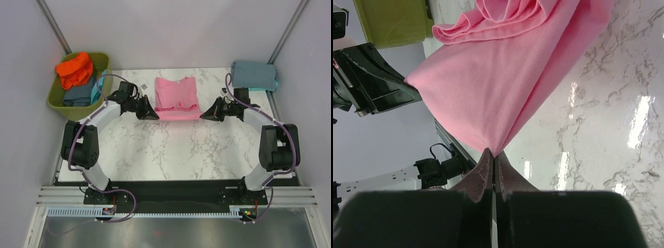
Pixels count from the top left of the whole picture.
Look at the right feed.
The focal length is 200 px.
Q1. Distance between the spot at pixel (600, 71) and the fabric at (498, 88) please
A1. 96 millimetres.

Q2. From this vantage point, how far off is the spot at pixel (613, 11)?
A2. 160 millimetres.

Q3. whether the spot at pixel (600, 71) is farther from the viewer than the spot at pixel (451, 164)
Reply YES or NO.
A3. NO.

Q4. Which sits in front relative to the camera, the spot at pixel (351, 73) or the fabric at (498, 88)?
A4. The fabric at (498, 88).

